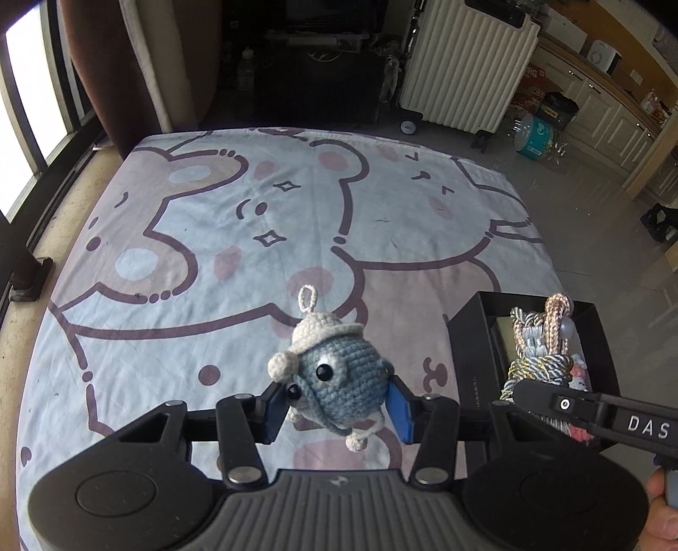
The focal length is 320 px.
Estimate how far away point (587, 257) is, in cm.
74.4
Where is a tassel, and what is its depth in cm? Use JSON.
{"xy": [538, 365], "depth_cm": 16.4}
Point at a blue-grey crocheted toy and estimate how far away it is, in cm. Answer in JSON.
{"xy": [339, 369], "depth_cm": 13.1}
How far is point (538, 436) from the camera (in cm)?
7.5
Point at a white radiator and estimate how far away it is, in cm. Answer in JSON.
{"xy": [466, 64], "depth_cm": 64.0}
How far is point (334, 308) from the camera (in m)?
0.319
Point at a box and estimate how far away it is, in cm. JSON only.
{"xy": [470, 348], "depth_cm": 27.7}
